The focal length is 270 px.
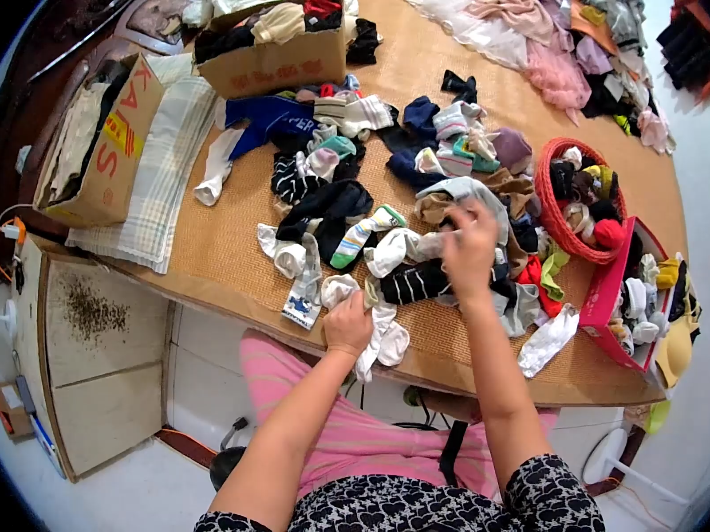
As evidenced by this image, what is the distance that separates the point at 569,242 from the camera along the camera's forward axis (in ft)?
1.31

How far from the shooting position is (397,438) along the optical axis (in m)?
0.43

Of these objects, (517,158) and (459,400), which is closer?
(517,158)

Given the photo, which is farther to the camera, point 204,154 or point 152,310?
point 152,310

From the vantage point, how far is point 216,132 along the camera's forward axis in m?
0.58

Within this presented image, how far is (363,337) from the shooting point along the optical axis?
18.41 inches

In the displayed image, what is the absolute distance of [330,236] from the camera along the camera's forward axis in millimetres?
489

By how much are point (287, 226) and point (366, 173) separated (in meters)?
0.19

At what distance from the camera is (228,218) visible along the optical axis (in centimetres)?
52.6

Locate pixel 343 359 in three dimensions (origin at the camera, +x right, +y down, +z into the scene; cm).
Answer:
(-2.1, 15.6, 43.6)

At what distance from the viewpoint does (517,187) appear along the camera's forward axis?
454mm

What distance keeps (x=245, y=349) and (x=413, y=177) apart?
0.48 metres

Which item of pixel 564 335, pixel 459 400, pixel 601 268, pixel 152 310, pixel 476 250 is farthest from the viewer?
pixel 152 310

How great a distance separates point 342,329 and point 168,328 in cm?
93.0

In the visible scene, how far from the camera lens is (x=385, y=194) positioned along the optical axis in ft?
1.72

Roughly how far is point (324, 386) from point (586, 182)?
25.45 inches

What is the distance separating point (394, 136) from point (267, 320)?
0.46 m

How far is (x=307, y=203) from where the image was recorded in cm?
48.9

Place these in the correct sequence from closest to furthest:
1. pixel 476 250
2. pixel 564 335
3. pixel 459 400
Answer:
pixel 476 250 → pixel 564 335 → pixel 459 400

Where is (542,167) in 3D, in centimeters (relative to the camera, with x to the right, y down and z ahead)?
(36.8, -19.6, 42.3)

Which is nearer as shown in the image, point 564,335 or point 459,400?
point 564,335

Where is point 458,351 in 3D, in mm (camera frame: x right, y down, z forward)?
(194, 162, 474)

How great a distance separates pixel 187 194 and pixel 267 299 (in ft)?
1.10
